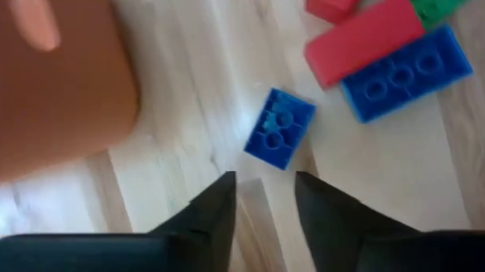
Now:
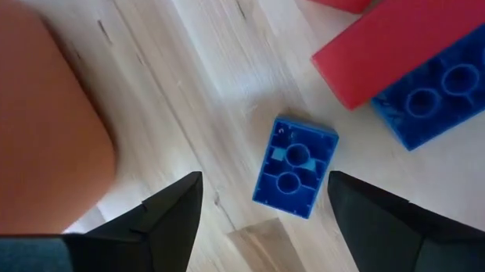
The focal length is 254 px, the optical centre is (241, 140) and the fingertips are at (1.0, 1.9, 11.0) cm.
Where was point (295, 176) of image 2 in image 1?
[279, 135]
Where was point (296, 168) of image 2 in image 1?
[281, 129]
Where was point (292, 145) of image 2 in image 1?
[280, 111]
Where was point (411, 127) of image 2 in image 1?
[366, 106]
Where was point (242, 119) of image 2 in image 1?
[245, 92]
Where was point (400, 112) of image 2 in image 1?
[359, 94]
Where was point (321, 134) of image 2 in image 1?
[303, 103]
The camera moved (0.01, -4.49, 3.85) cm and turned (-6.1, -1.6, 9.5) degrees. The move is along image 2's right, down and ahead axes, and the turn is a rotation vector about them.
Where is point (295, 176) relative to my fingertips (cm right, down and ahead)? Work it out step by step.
Match in image 1: (279, 135)
Lens distortion: small
Corrected for the turn = (279, 135) rotated by (6.1, 1.6, -9.5) degrees = (283, 101)
Disparity in y = 101 - 176 = -75 px
Pixels from centre = 101 - 140 = -39 px
Depth = (focal length * move down - pixels from centre * move ahead) / disparity = (254 * (-4.49) - (-39) * 3.85) / (-75) = (-1140.46 - (-150.15)) / (-75) = -990.31 / (-75) = 13.2 cm
Right of the camera = (x - centre x) * depth / focal length = (295 - 241) * 13.2 / 254 = 2.8 cm
Down from the camera = (y - centre y) * depth / focal length = (176 - 140) * 13.2 / 254 = 1.9 cm
Offset = (right, down, depth) - fingertips = (2.8, 1.9, 13.2) - (1.0, 1.9, 11.0) = (1.8, 0.0, 2.2) cm
If I closed now, would that point be between the fingertips? no
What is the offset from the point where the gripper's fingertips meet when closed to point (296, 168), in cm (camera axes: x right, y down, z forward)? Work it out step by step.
Match in image 1: (281, 129)
Lens distortion: small
Corrected for the turn = (281, 129) rotated by (6.1, 1.6, -9.5) degrees = (284, 94)
Disparity in y = 94 - 168 = -74 px
Pixels from centre = 94 - 140 = -46 px
Depth = (focal length * move down - pixels from centre * move ahead) / disparity = (254 * (-4.49) - (-46) * 3.85) / (-74) = (-1140.46 - (-177.1)) / (-74) = -963.36 / (-74) = 13.0 cm
Right of the camera = (x - centre x) * depth / focal length = (296 - 241) * 13.0 / 254 = 2.8 cm
Down from the camera = (y - centre y) * depth / focal length = (168 - 140) * 13.0 / 254 = 1.4 cm
Offset = (right, down, depth) - fingertips = (2.8, 1.4, 13.0) - (1.0, 1.9, 11.0) = (1.8, -0.5, 2.0) cm
If I closed now, would that point be between the fingertips? no
